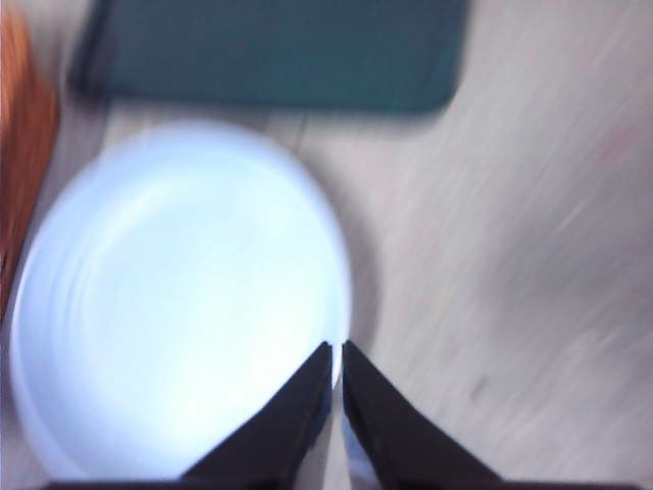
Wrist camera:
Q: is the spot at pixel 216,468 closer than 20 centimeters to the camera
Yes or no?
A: yes
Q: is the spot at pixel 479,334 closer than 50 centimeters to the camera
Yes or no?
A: yes
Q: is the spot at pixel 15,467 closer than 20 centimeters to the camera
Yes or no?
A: no
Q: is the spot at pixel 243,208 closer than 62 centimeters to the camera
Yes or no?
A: yes
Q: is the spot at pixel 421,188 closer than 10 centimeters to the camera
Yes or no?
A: no
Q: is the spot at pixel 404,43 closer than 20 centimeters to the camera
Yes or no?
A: no
